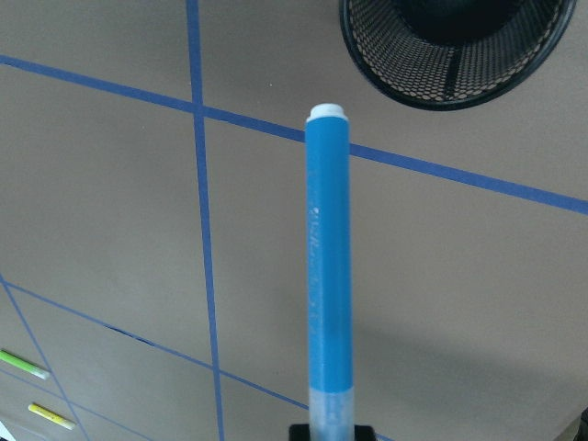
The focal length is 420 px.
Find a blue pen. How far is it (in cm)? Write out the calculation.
Position in the image: (327, 126)
Edge pixels: (308, 272), (349, 272)
Size in the image = 349 − 308 = 41 px
Real size ≈ 1.4 cm
Depth = focal length × real size ÷ size in the image = 420 × 1.4 ÷ 41 = 14.3 cm
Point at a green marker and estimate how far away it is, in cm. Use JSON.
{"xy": [6, 357], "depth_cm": 89.8}
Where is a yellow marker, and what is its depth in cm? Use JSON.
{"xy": [56, 418], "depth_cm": 104.2}
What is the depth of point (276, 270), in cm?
44.9
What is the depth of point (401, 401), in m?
0.51
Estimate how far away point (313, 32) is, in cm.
29.2
